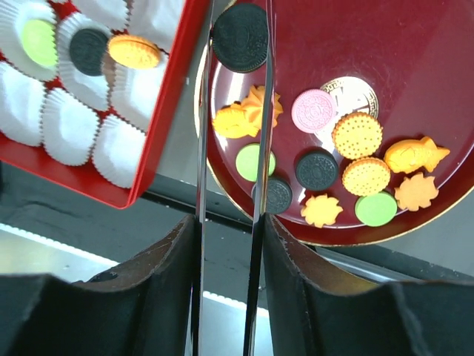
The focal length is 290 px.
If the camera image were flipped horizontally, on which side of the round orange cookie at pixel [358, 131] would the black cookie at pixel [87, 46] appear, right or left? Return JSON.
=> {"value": "right"}
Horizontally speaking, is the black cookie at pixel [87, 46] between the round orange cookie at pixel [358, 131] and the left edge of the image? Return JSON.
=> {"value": "yes"}
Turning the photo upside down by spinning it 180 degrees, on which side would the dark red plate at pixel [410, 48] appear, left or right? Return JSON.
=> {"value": "left"}
